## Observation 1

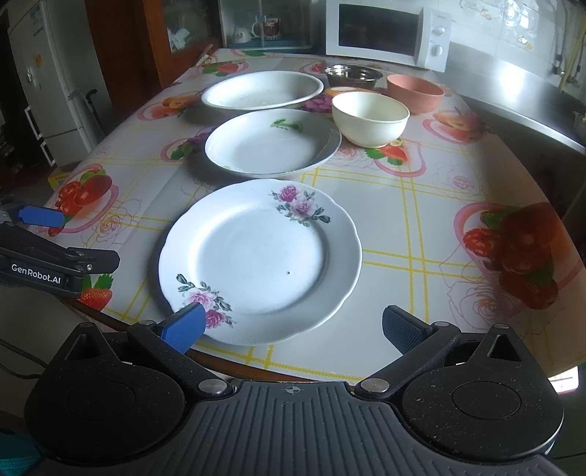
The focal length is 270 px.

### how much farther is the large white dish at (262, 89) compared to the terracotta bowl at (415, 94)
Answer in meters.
0.12

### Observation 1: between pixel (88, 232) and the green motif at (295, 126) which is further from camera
green motif at (295, 126)

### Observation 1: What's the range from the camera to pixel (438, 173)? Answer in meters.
0.33

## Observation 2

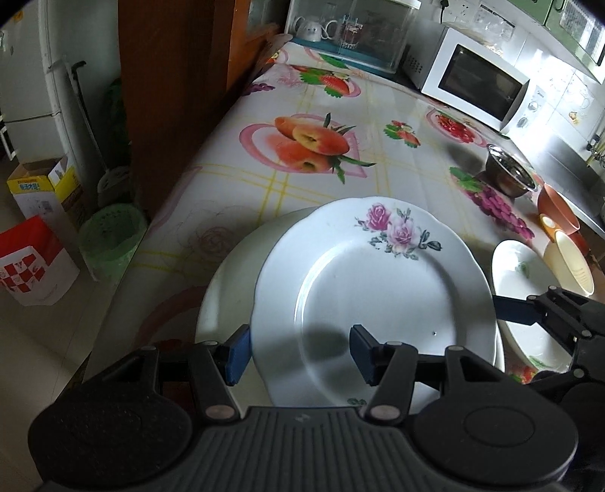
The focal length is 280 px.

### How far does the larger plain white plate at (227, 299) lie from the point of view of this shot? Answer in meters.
0.17

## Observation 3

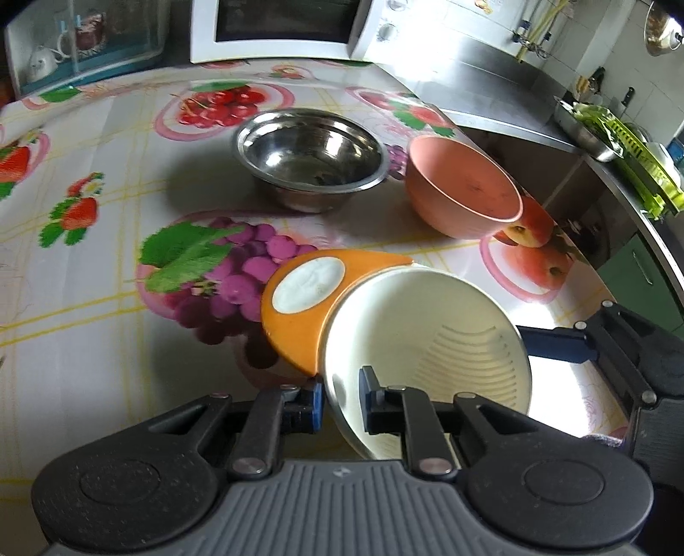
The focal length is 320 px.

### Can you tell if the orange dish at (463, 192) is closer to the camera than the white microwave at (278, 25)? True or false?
True.

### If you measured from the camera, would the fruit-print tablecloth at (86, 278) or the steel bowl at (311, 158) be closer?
fruit-print tablecloth

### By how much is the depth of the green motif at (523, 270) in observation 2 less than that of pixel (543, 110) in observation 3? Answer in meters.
0.55

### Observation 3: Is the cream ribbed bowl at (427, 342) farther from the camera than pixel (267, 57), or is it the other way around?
pixel (267, 57)

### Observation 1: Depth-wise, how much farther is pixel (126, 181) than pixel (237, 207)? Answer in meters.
0.07

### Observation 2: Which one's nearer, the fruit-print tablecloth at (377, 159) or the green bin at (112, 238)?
fruit-print tablecloth

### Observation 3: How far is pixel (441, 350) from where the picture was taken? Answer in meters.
0.17

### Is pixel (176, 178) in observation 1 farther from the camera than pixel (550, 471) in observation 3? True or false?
True.

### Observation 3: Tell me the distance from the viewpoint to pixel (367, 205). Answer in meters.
0.28

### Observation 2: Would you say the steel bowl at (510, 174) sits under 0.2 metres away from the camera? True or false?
False.

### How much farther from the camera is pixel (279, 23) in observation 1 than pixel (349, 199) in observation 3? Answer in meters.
0.55

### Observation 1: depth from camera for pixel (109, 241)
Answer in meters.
0.27

